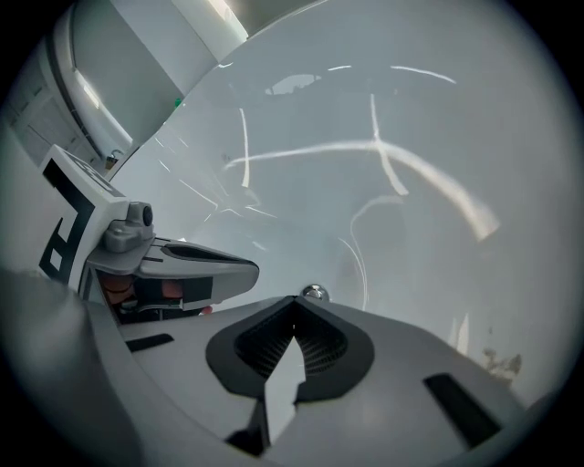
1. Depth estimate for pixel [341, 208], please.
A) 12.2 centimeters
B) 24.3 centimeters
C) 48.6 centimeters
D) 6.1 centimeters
B) 24.3 centimeters
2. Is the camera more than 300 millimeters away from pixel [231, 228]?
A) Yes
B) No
A) Yes
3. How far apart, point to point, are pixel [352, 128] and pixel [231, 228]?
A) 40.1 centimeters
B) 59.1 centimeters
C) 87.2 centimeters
A) 40.1 centimeters
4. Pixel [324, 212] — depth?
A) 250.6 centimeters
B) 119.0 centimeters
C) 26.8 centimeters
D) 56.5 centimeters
C) 26.8 centimeters
